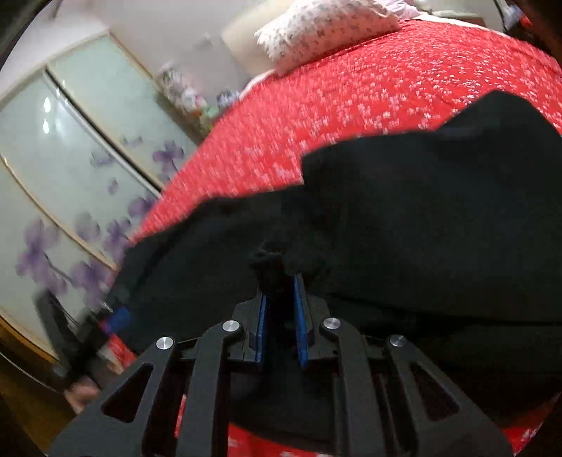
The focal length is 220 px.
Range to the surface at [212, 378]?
Looks like 5.1 cm.
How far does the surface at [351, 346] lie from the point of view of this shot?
6.5 cm, roughly.
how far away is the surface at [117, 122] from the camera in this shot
Roughly 133.4 cm.
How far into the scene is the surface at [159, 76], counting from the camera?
It's roughly 147.2 cm from the lens.
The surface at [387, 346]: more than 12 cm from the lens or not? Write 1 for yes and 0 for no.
0
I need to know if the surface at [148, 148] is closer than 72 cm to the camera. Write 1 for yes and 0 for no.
0
